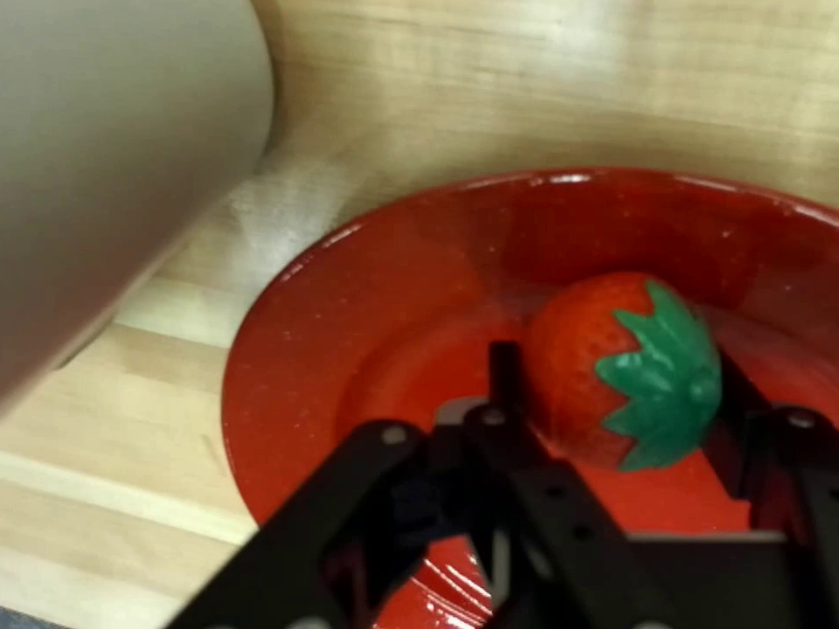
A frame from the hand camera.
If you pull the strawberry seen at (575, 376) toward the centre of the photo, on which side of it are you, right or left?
Left.
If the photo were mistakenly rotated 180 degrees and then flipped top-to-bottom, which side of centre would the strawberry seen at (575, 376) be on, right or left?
Left.
